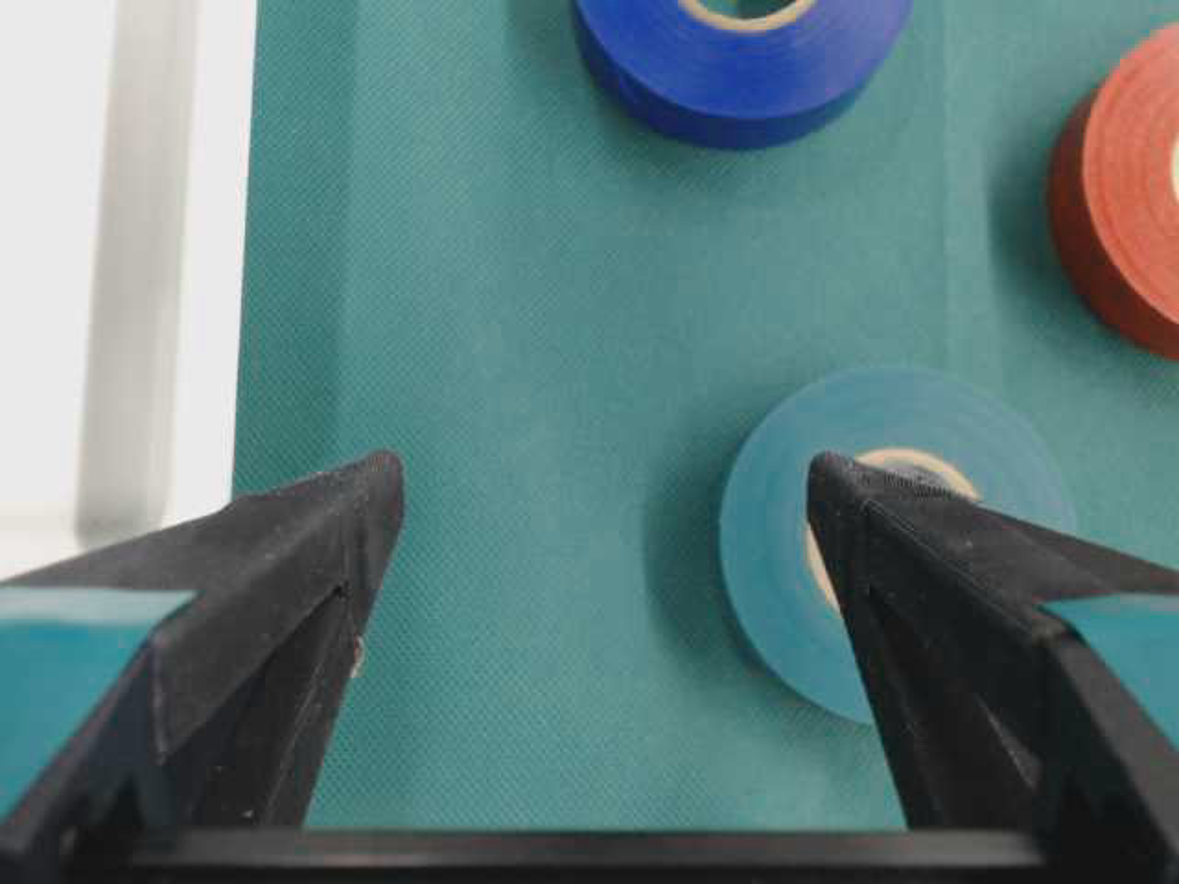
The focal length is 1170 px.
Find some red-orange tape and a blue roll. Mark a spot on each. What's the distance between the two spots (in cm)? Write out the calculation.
Red-orange tape: pixel (1115, 161), depth ≈ 24.1 cm
Blue roll: pixel (710, 78), depth ≈ 24.3 cm
Offset across the image ≈ 8.5 cm
Depth offset = 24.3 - 24.1 = 0.2 cm
Distance = √(offset across the image² + depth offset²) = √(8.5² + 0.2²) = 8.5 cm
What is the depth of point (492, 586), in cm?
24.1
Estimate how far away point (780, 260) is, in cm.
25.5
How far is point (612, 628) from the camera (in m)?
0.240
